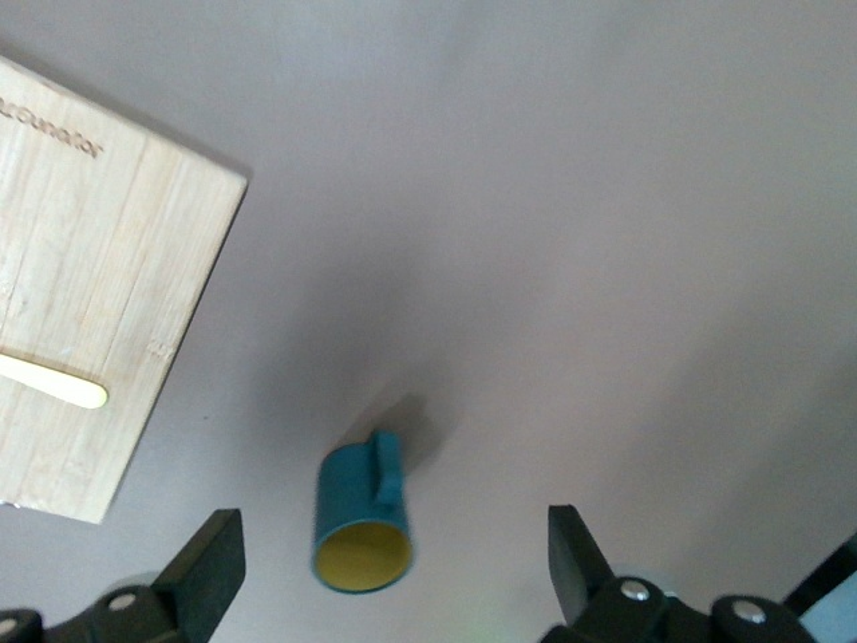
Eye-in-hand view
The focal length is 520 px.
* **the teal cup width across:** 0.071 metres
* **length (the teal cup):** 0.117 metres
